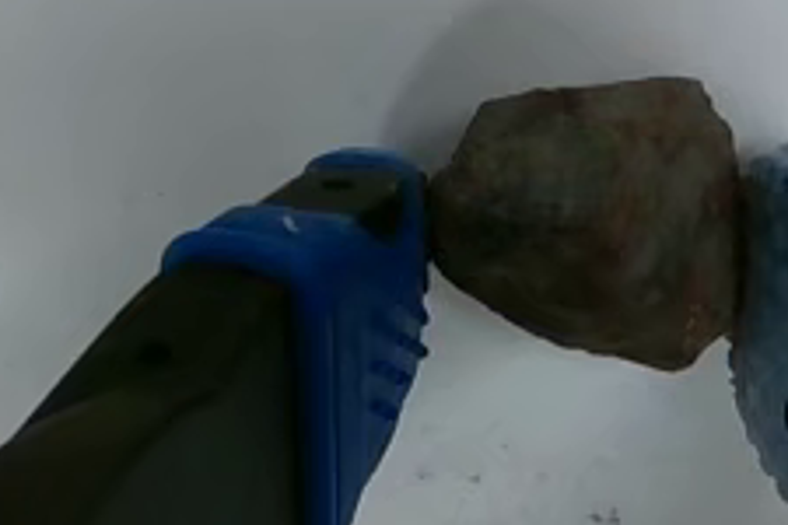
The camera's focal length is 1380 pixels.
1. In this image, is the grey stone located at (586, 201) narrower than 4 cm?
Yep.
